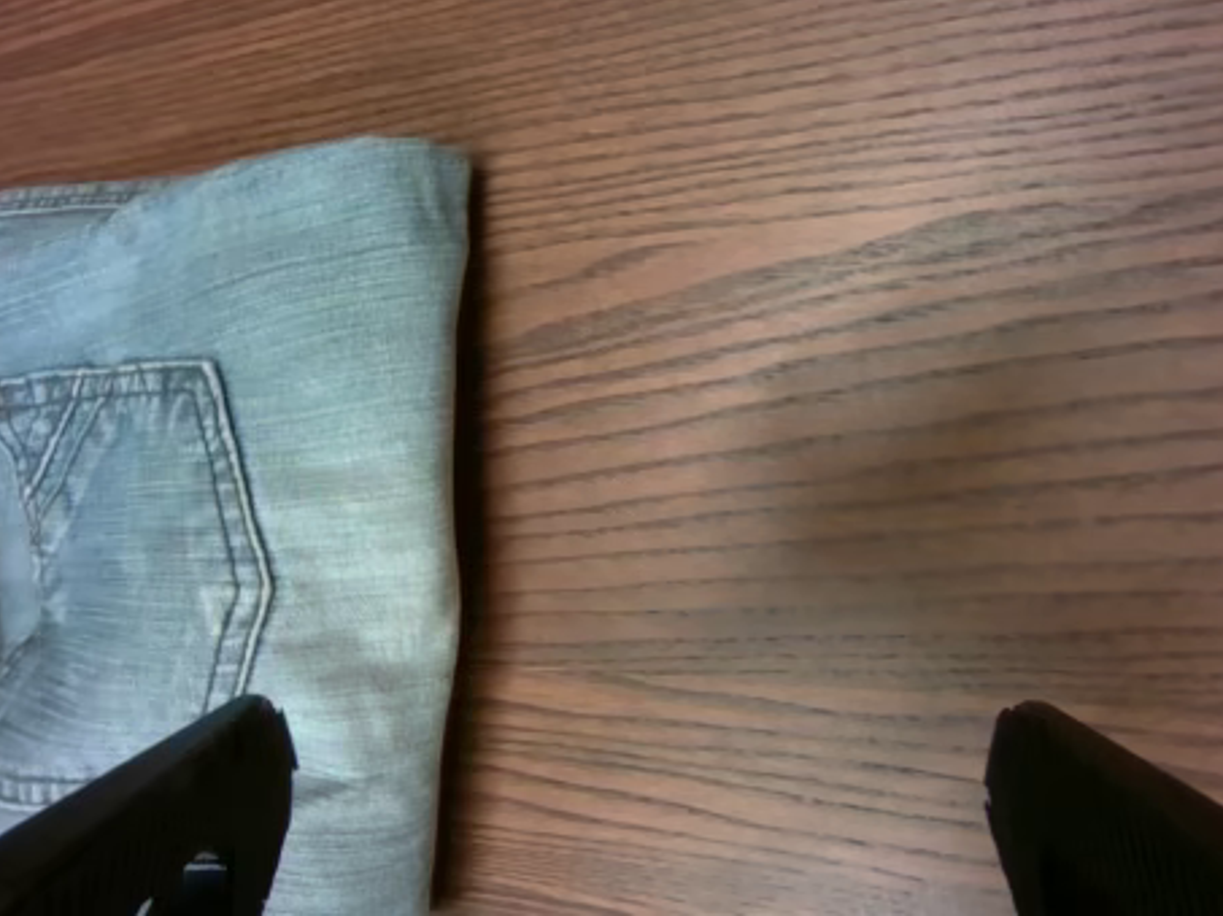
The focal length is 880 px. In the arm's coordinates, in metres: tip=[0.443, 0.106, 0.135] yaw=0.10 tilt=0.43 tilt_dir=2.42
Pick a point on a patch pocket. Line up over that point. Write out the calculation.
Patch pocket: at (174, 495)
Where the gripper would land: (801, 500)
Gap right in the image ≈ -0.174 m
Gap up in the image ≈ -0.005 m
Image right, in the arm's axes = (cos(yaw), sin(yaw)) = (cos(0.10), sin(0.10)) = (0.995, 0.100)
Image up, in the arm's axes = (-sin(yaw), cos(yaw)) = (-0.100, 0.995)
Move = gap right × image right + gap up × image up = -0.174 × (0.995, 0.100) + (-0.005) × (-0.100, 0.995) = (-0.173, -0.022) m
Goal = tip + move = (0.443, 0.106) + (-0.173, -0.022) = (0.270, 0.084) m
Distance to move = √((-0.173)² + (-0.022)²) = 0.174 m
Already lined up (within 0.02 m)? 0.174 ≥ 0.02, so no
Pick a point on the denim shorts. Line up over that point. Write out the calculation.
Denim shorts: at (120, 417)
Where the gripper would land: (801, 500)
Gap right in the image ≈ -0.200 m
Gap up in the image ≈ 0.017 m
Image right, in the arm's axes = (cos(yaw), sin(yaw)) = (cos(0.10), sin(0.10)) = (0.995, 0.100)
Image up, in the arm's axes = (-sin(yaw), cos(yaw)) = (-0.100, 0.995)
Move = gap right × image right + gap up × image up = -0.200 × (0.995, 0.100) + 0.017 × (-0.100, 0.995) = (-0.201, -0.003) m
Goal = tip + move = (0.443, 0.106) + (-0.201, -0.003) = (0.242, 0.103) m
Distance to move = √((-0.201)² + (-0.003)²) = 0.201 m
Already lined up (within 0.02 m)? 0.201 ≥ 0.02, so no
